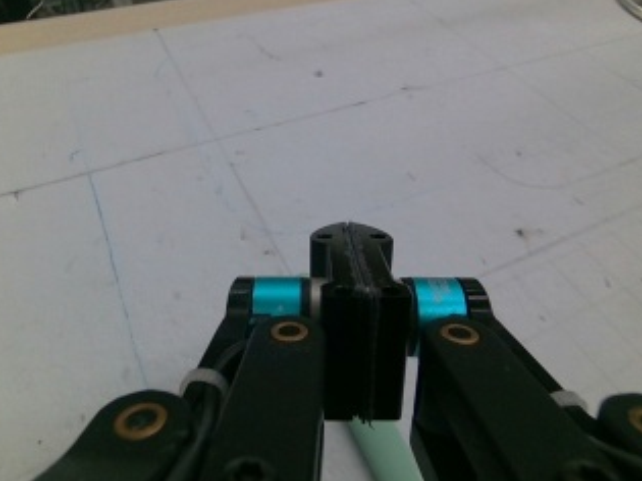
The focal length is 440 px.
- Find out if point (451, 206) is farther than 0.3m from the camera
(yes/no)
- no
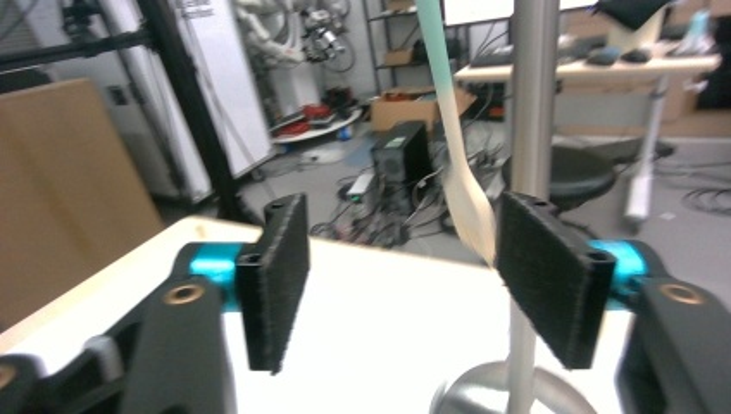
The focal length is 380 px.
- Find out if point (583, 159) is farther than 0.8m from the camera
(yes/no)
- yes
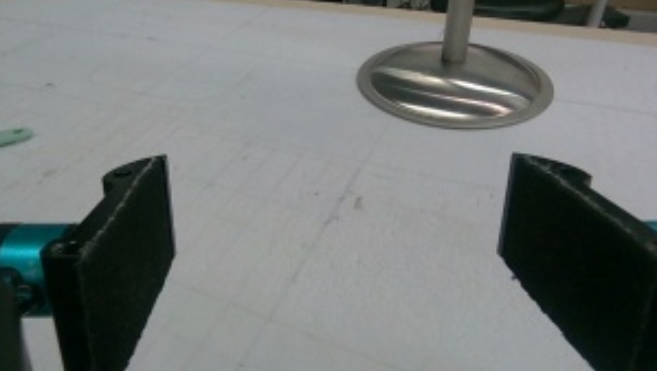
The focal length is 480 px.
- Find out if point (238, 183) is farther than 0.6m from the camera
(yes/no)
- no
